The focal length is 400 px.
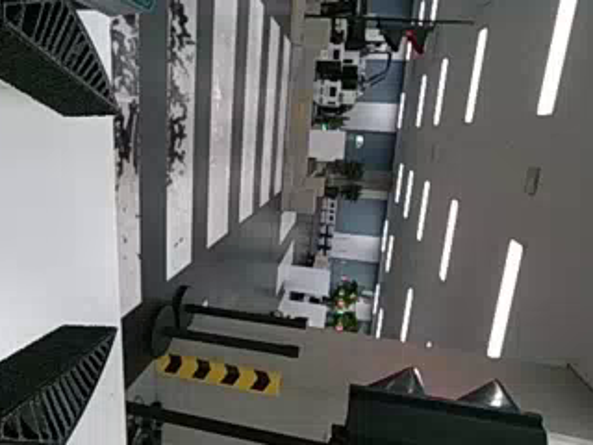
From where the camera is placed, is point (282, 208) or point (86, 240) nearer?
point (86, 240)

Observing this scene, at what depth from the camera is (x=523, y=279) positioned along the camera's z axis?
3732mm

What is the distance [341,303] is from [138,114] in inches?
375.49

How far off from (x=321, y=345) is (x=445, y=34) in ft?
24.979

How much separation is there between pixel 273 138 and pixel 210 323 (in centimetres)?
303.0

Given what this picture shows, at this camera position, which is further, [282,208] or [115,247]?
[282,208]

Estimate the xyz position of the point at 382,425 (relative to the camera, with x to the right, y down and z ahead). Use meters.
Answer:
(0.334, 0.796, 1.604)

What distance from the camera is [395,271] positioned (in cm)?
1097.6

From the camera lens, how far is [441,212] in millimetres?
6991

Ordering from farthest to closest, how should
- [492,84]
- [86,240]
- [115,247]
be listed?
[492,84], [115,247], [86,240]

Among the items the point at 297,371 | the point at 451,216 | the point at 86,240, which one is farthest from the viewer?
the point at 451,216

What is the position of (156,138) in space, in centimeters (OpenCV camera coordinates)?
(-78.3, -47.3, 218.5)

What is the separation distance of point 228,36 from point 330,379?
8.748ft

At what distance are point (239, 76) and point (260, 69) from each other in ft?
2.679

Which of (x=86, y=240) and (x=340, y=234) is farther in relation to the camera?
(x=340, y=234)

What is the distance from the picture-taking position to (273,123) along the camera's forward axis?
5.325m

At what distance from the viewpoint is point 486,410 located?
159.2cm

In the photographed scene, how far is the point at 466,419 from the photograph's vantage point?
158.4 cm

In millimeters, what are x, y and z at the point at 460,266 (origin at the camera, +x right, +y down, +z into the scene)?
(2207, 590, 5647)

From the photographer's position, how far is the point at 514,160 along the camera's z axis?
13.926 feet

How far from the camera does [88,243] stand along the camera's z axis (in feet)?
1.656

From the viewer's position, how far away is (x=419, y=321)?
767.9 centimetres

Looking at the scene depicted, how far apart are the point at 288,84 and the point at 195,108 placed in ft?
12.007
